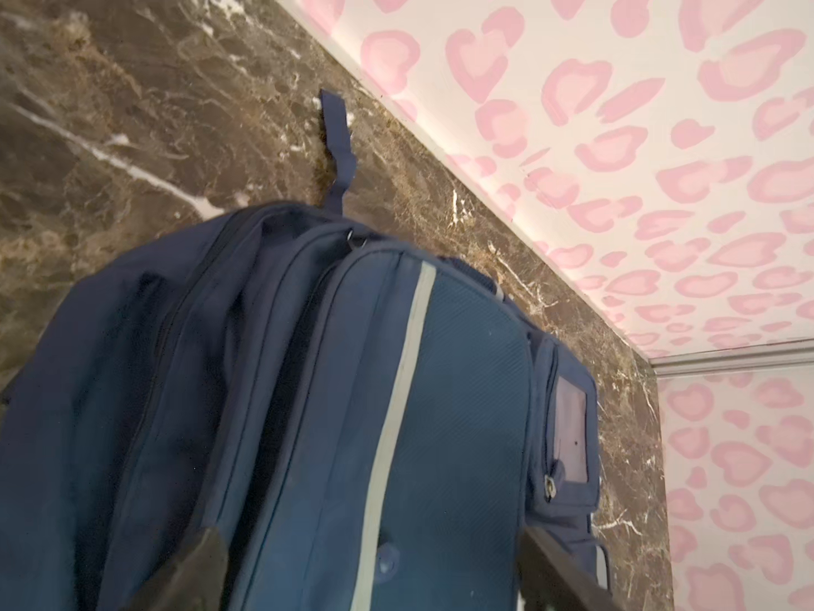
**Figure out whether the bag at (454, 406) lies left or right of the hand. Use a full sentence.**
To grasp the bag at (454, 406), the jaws have to slide right.

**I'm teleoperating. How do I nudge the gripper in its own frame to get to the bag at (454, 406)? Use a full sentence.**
Measured from the fingertips in the gripper frame, the bag at (454, 406) lies 5.0 cm right, 3.8 cm down and 10.6 cm forward.

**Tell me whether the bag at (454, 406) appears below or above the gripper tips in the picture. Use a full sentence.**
The bag at (454, 406) appears above the gripper tips in the picture.

